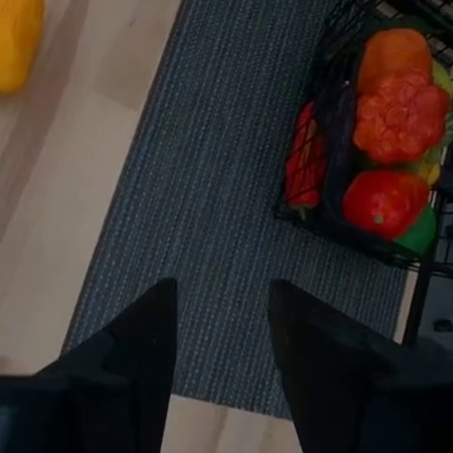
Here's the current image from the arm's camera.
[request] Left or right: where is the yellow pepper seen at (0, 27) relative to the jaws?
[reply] left
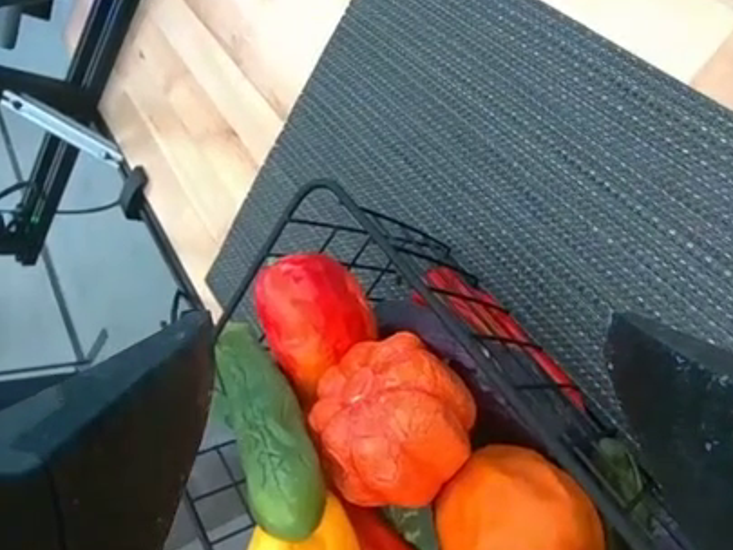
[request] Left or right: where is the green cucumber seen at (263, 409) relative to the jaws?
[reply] left
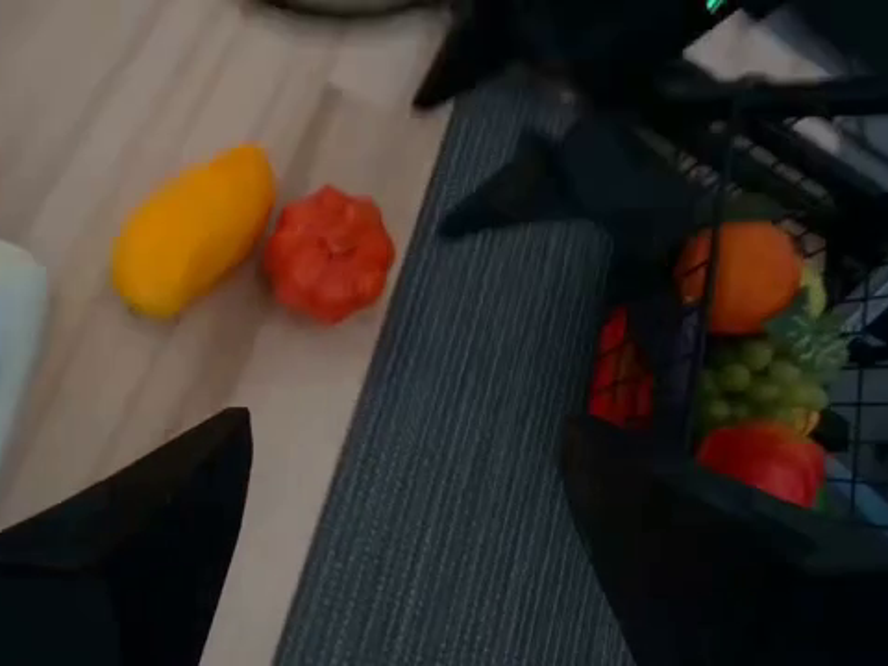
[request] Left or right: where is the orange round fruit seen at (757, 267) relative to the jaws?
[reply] right
